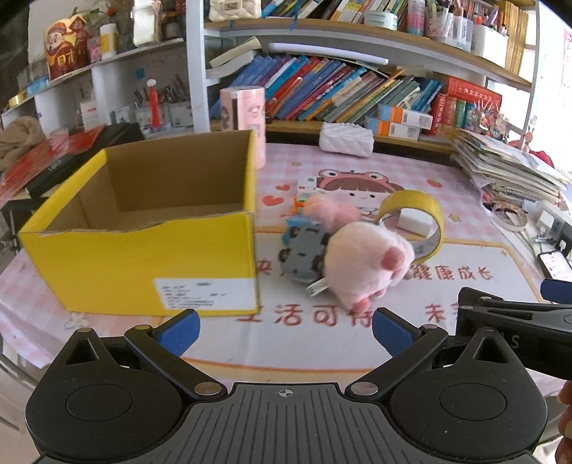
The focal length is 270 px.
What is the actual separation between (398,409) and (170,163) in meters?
0.408

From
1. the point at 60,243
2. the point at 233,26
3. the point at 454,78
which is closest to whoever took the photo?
the point at 60,243

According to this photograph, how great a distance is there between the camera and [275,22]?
46.1 centimetres

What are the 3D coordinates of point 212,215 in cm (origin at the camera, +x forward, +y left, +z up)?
(17.7, 5.1, 2.1)

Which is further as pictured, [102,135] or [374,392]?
[102,135]

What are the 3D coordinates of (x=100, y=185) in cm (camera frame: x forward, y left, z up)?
(31.9, 27.7, 9.1)

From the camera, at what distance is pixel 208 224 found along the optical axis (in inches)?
7.05

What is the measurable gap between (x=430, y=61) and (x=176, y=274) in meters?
0.914

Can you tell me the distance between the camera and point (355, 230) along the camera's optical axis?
0.787ft

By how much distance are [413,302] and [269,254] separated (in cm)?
17.7

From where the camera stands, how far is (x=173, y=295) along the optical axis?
0.735 feet

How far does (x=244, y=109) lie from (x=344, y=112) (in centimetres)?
35.1

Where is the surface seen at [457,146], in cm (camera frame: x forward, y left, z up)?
(54.9, -43.5, 25.7)

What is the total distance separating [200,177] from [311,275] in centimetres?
23.8

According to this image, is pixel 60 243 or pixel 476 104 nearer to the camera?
pixel 60 243

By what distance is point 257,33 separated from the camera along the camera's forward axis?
0.559 meters

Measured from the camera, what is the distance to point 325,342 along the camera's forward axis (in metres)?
0.232

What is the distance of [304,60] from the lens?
572 mm

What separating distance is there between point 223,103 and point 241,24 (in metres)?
0.273

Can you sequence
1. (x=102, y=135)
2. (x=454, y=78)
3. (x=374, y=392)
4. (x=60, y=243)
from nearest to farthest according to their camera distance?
(x=374, y=392), (x=60, y=243), (x=454, y=78), (x=102, y=135)

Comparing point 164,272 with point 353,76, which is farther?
point 353,76

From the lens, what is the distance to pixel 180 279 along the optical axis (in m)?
0.211

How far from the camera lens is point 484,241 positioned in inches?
14.05
